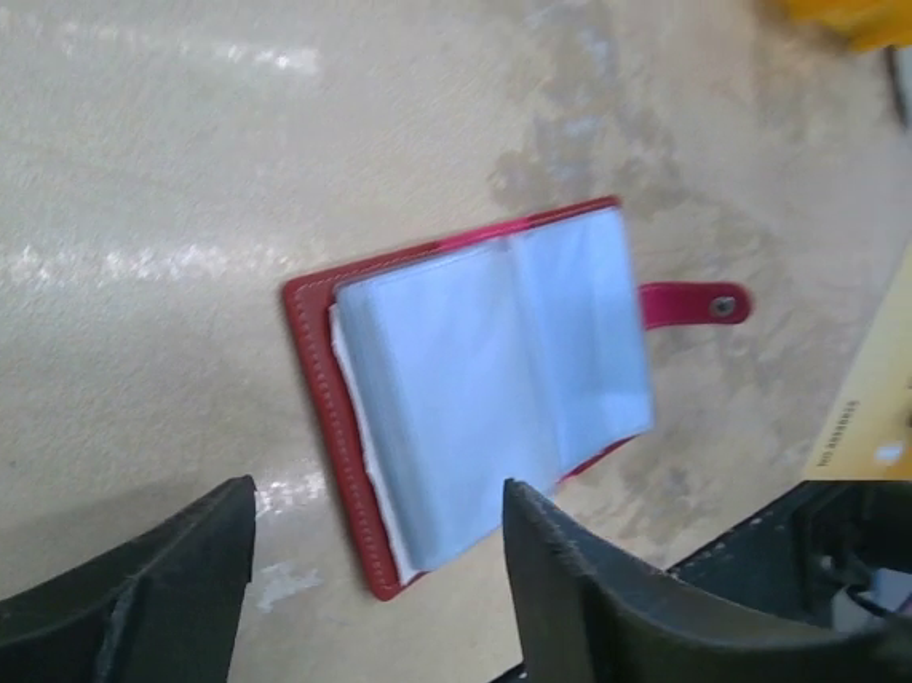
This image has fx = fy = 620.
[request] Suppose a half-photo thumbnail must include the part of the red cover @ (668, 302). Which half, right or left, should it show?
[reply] right
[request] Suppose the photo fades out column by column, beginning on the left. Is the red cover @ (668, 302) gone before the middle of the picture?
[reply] no
